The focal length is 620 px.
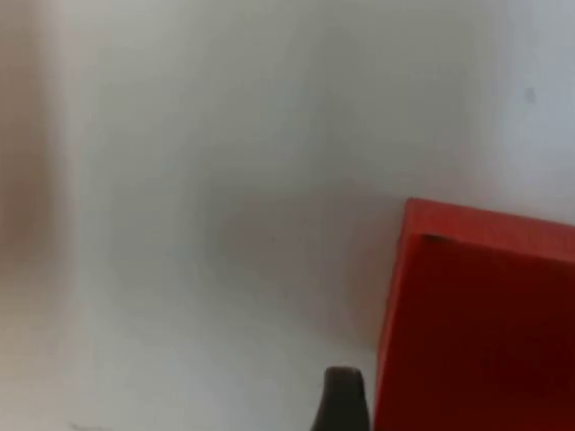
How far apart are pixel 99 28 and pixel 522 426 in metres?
0.16

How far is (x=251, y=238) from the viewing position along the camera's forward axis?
0.626 feet

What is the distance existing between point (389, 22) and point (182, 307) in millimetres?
105

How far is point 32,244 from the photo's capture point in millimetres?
203

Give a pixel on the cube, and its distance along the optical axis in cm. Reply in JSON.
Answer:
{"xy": [494, 340], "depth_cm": 13.6}

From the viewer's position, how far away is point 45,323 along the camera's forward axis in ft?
0.68

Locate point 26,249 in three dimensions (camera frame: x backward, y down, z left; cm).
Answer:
(-20.4, 1.1, 8.4)

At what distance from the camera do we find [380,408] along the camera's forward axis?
0.468 feet

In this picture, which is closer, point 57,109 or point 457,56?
point 457,56

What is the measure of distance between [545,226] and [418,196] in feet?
0.11

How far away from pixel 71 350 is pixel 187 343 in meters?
0.04

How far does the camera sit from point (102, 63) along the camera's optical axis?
0.19 metres

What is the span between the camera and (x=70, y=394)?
0.691ft

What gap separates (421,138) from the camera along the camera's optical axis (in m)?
0.18

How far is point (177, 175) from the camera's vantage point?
0.19 metres

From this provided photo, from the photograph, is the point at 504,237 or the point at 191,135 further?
the point at 191,135

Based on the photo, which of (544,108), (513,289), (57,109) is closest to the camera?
(513,289)

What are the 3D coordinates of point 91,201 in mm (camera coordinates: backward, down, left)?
(-198, -4, 61)
